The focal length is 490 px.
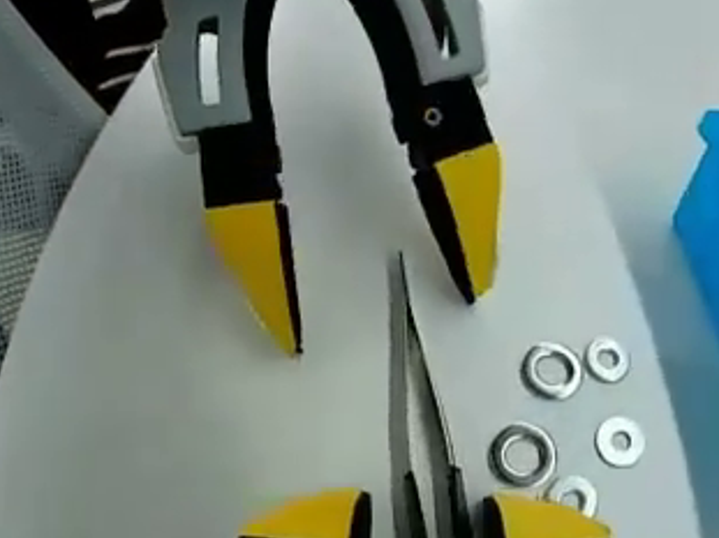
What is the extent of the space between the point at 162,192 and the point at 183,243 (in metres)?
0.04

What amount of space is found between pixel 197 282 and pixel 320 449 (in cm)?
7.7

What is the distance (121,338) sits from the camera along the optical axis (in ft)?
0.53

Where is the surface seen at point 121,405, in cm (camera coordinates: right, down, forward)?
(-8.0, 4.4, 14.5)

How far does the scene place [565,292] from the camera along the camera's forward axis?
15.6 centimetres

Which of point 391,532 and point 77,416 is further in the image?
point 77,416

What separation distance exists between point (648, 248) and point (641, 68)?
15.5cm

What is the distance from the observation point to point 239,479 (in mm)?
129

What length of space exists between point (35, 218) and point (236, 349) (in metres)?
0.16

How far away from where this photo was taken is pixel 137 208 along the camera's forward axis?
0.20m

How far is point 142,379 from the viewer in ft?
0.49

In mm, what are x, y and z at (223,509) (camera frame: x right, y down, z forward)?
(-41, 67, 123)

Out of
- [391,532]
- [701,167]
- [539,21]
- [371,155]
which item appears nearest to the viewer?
[391,532]

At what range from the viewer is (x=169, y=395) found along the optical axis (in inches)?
5.75

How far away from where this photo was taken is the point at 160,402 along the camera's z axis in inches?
5.70

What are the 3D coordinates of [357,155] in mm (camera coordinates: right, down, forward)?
(-2, -49, 206)

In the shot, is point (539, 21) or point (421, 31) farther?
point (539, 21)

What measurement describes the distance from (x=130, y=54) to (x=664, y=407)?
84.2cm

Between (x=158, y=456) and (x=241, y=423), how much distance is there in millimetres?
29

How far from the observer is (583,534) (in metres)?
0.07

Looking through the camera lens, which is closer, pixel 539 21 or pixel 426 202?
pixel 426 202

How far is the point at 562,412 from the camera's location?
0.431 ft

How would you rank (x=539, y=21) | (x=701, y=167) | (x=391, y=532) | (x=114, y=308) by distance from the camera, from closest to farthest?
(x=391, y=532) → (x=701, y=167) → (x=114, y=308) → (x=539, y=21)
